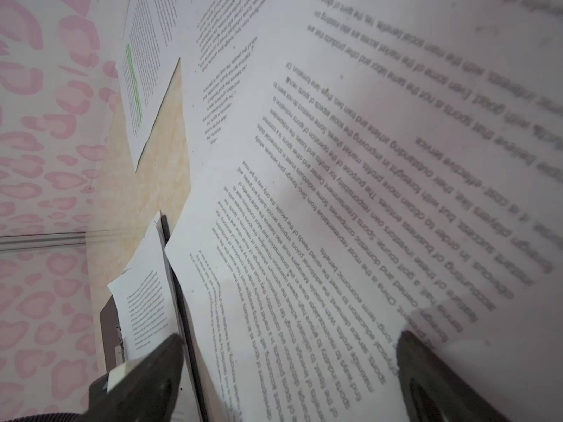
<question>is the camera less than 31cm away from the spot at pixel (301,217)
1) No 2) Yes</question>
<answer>2</answer>
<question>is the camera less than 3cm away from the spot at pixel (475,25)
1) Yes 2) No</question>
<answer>2</answer>
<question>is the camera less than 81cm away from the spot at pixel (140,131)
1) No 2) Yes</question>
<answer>2</answer>
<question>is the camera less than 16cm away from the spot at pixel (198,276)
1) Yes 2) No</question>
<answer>2</answer>
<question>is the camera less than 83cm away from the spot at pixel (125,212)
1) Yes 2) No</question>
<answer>1</answer>
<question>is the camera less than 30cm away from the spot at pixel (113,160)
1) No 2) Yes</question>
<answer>1</answer>
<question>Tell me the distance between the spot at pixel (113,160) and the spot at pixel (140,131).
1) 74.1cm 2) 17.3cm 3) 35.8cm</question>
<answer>2</answer>
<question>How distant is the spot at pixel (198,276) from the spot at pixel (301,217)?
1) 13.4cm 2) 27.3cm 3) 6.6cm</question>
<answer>1</answer>
